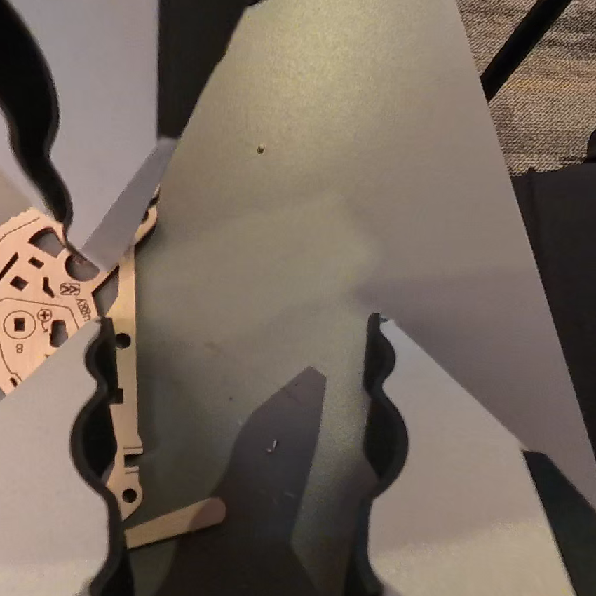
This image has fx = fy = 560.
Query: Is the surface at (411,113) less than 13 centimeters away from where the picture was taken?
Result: Nope.
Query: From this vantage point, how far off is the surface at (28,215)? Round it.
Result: 16 centimeters.
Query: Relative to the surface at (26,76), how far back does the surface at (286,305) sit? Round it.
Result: 6 centimeters.
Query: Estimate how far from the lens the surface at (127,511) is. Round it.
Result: 13 centimeters.
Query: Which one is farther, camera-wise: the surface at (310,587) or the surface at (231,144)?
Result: The surface at (231,144).
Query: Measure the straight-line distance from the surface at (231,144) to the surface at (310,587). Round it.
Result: 14 centimeters.
